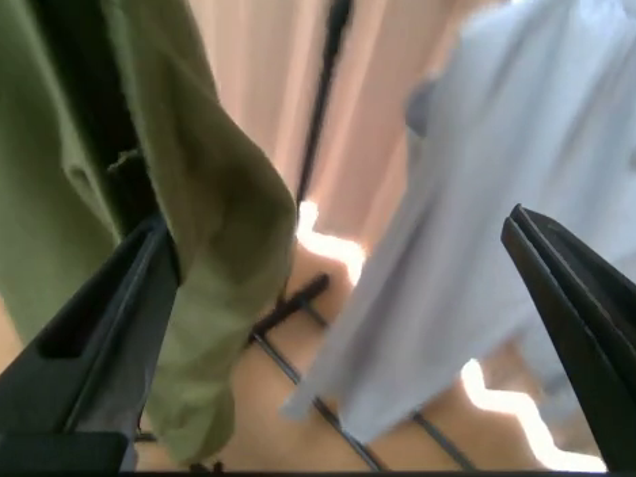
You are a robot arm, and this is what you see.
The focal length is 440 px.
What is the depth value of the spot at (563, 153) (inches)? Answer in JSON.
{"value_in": 13.6}

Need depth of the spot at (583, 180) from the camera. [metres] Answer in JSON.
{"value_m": 0.361}

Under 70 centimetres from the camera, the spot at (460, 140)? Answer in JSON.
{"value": true}

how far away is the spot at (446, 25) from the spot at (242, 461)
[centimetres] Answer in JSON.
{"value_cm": 91.5}

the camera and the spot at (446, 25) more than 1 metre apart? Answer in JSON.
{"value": false}

